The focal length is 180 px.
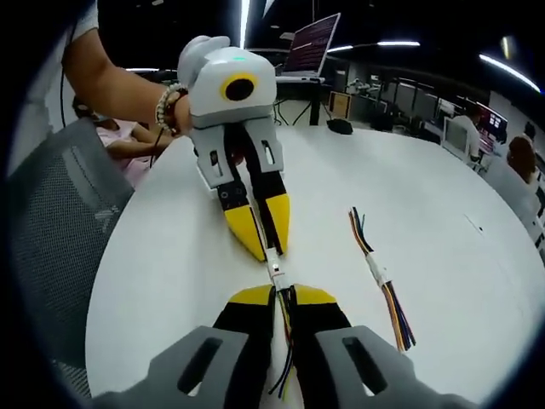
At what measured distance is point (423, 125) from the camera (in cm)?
292.7

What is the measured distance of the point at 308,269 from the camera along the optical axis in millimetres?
145

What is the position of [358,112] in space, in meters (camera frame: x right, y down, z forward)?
(2.013, -2.397, 3.820)

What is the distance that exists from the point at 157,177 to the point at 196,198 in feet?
0.40

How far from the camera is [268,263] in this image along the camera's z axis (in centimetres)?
14.4

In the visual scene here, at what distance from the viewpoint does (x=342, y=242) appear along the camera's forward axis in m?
0.17

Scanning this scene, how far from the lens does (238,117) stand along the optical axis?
0.14m

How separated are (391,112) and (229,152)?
5.22 metres

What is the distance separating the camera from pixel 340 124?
1.523ft

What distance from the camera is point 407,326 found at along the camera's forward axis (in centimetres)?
9.3

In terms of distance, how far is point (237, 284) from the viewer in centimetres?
13.3

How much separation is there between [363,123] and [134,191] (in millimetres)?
4790

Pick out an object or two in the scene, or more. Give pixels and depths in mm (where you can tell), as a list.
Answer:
- grey mesh chair (51, 213)
- laptop (312, 42)
- white connector (273, 272): 138 mm

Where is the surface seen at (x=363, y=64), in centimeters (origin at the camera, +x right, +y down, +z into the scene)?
(233.0, -395.1, 339.5)

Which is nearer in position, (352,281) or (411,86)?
(352,281)

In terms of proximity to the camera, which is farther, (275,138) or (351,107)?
(351,107)

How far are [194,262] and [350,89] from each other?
5.25 metres

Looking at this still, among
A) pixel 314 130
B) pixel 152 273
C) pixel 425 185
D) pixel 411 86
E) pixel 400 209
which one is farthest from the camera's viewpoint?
pixel 411 86
